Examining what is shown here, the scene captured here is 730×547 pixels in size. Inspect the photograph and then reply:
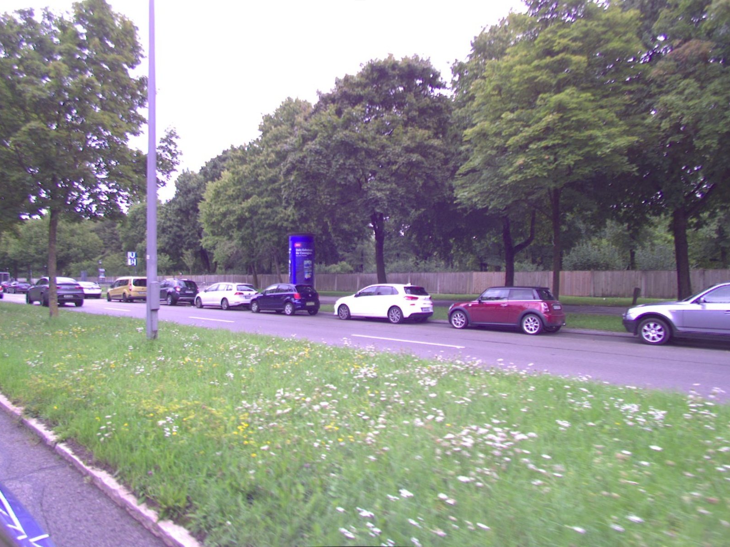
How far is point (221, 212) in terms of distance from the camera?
30.0m

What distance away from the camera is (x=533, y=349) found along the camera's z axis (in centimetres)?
1013

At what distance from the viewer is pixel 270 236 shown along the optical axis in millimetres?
29280

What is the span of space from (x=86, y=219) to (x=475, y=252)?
22.4 meters

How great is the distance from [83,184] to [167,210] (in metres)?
63.9

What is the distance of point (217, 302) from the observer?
80.3 ft

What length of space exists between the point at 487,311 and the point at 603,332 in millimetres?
3456

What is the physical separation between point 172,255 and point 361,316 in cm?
6852

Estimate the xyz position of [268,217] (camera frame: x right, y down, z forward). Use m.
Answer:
(-6.25, -3.52, 29.47)

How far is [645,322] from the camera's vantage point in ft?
37.8

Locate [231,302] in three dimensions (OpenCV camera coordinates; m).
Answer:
(-6.97, 1.47, 23.71)

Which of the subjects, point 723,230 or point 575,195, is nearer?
point 575,195

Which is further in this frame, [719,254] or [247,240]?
[719,254]

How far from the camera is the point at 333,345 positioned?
10.3 m

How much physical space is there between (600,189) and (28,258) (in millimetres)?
76334

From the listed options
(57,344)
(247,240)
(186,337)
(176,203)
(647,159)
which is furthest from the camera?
(176,203)

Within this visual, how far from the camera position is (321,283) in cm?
4886

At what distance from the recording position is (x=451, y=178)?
843 inches

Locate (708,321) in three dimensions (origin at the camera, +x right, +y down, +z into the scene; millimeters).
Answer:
(8010, 1087, 10672)

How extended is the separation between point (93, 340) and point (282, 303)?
39.1 ft

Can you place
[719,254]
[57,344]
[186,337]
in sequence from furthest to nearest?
[719,254], [186,337], [57,344]

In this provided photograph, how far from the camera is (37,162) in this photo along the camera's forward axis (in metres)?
12.2

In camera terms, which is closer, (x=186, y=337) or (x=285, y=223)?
(x=186, y=337)
